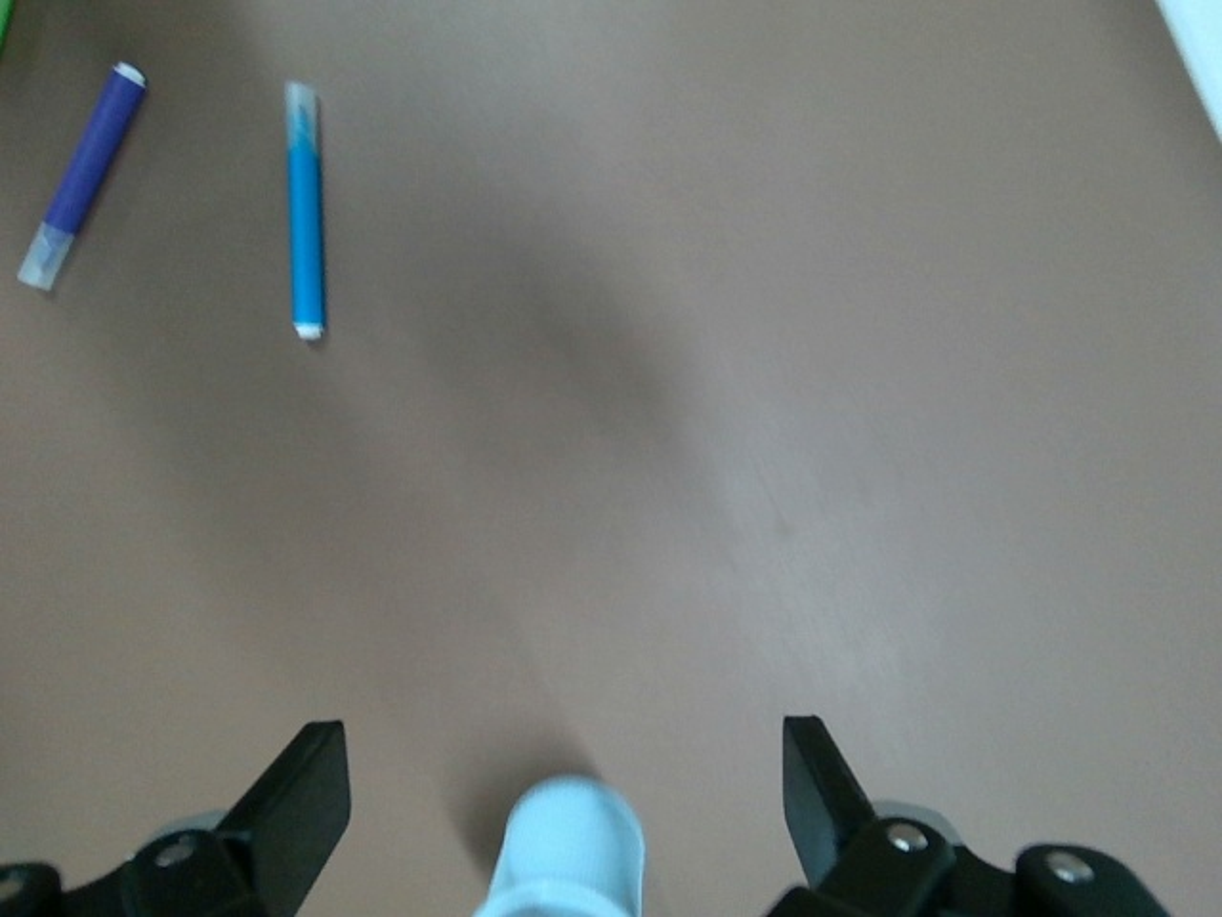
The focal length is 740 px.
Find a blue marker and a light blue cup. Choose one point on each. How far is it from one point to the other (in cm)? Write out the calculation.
Blue marker: pixel (308, 213), depth ≈ 39.4 cm
Light blue cup: pixel (564, 849), depth ≈ 35.9 cm
Difference across the image ≈ 35.2 cm
Depth difference = 39.4 - 35.9 = 3.5 cm
Straight-line distance = √(difference across the image² + depth difference²) = √(35.2² + 3.5²) = 35.4 cm
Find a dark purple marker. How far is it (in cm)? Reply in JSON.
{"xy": [83, 176], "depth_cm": 40.0}
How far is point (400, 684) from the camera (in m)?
0.423
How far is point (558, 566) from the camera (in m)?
0.411
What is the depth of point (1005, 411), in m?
0.387
